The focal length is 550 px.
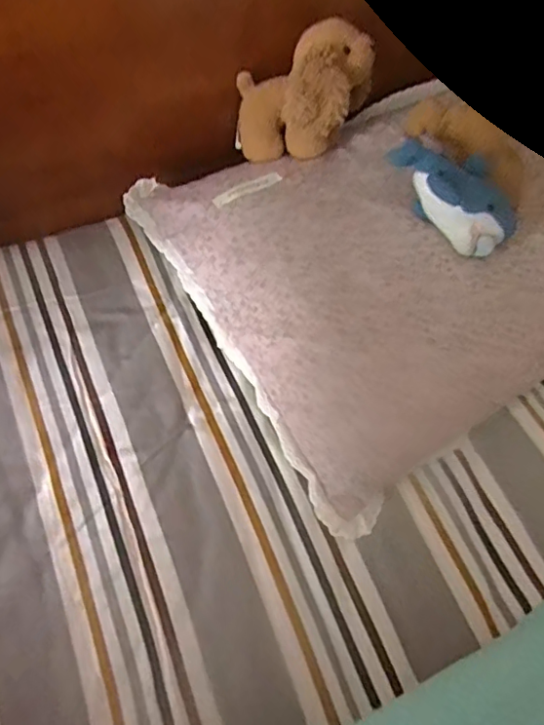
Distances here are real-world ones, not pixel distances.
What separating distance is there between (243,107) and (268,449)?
428mm

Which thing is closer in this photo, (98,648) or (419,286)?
(98,648)

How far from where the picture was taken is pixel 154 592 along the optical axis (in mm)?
505

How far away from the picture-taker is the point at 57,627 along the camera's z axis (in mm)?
483

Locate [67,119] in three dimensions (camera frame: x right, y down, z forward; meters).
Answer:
(-0.250, -0.298, 0.671)

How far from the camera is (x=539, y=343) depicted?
587 mm

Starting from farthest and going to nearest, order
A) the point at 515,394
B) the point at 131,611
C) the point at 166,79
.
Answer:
the point at 166,79
the point at 515,394
the point at 131,611

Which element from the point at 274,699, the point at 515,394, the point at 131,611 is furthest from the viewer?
the point at 515,394

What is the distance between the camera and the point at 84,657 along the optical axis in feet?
1.56

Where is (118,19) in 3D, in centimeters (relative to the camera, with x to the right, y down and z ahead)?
(-17.7, -39.4, 63.1)

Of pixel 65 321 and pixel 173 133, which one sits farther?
pixel 173 133

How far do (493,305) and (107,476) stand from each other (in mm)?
445

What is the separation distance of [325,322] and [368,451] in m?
0.14

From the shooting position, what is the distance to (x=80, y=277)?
0.68m

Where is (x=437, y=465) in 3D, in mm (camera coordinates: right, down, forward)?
(173, 107, 573)

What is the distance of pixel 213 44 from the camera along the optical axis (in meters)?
0.68

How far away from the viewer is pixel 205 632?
1.589 feet

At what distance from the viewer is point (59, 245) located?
2.300 feet

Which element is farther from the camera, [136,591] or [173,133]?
[173,133]

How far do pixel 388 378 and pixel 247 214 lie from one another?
0.25 m

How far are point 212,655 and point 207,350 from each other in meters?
0.32

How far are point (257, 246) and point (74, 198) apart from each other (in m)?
0.29

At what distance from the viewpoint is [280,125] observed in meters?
0.67
